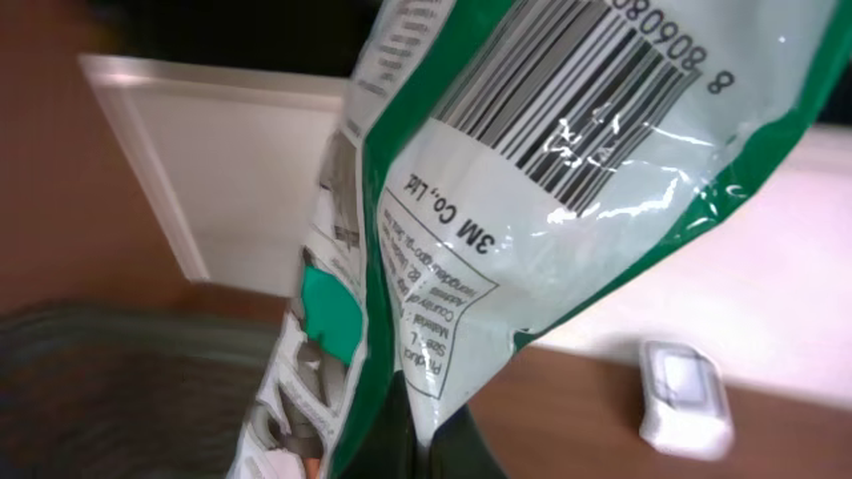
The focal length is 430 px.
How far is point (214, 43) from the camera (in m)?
0.609
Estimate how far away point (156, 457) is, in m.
0.482
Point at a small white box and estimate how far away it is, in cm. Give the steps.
Position in the image: (687, 425)
Edge pixels: (646, 401), (726, 401)
Apparent span = 726 − 646 = 80 px
Actual span ≈ 10.9 cm
Distance from the camera = focal length × actual span / apparent span = 430 × 10.9 / 80 = 58.6 cm
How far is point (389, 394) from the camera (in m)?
0.079
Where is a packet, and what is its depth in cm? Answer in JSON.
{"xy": [566, 128], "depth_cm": 7.6}
